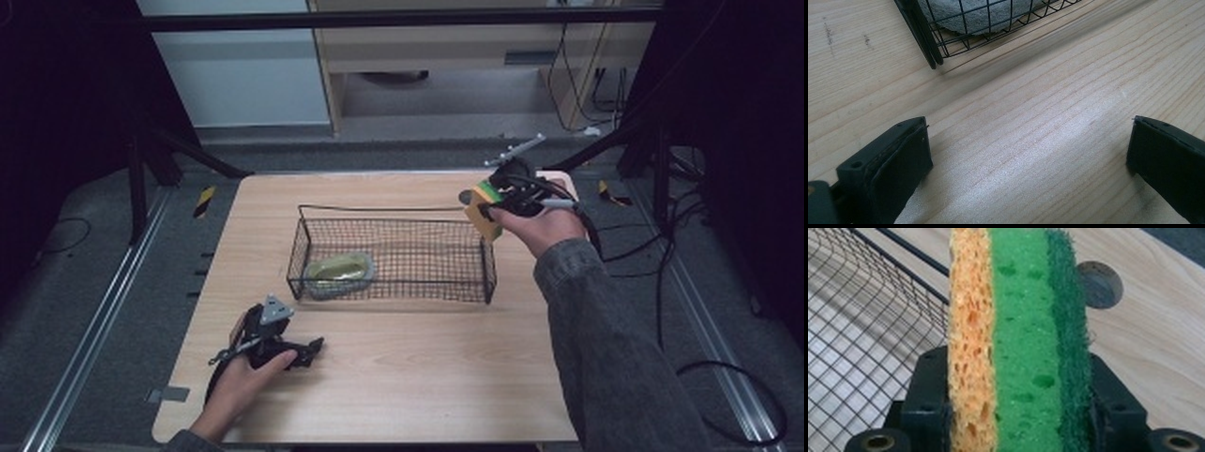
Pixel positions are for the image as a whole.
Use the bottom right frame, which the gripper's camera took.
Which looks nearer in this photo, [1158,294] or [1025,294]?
[1025,294]

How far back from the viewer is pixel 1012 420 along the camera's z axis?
74 millimetres

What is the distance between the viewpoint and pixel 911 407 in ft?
0.241

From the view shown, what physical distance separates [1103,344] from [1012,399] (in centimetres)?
27.6

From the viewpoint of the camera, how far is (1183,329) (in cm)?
36.1

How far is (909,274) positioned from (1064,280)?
0.176 meters

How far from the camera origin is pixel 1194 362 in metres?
0.349

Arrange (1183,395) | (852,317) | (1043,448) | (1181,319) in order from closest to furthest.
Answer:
1. (1043,448)
2. (852,317)
3. (1183,395)
4. (1181,319)

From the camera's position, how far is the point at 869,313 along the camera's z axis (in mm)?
308

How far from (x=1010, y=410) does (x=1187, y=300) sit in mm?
344

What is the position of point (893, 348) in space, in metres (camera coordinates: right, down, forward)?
(-0.087, 0.006, 0.301)

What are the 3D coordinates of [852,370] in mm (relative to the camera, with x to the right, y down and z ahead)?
(-114, 23, 289)

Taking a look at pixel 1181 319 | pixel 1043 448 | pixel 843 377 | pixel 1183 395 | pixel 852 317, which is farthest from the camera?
pixel 1181 319

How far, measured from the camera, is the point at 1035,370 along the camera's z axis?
0.077 metres

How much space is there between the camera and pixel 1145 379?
33.4cm

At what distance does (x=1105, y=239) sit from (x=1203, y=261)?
936 mm

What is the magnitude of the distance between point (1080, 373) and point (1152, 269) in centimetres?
33.3

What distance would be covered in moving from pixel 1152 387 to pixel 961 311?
284 millimetres

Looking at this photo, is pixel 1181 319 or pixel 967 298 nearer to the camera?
pixel 967 298

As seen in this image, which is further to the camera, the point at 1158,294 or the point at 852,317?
the point at 1158,294

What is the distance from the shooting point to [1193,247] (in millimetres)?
1202

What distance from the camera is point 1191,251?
1197mm

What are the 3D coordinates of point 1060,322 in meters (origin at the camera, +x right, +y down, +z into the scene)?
(0.011, -0.003, 0.081)
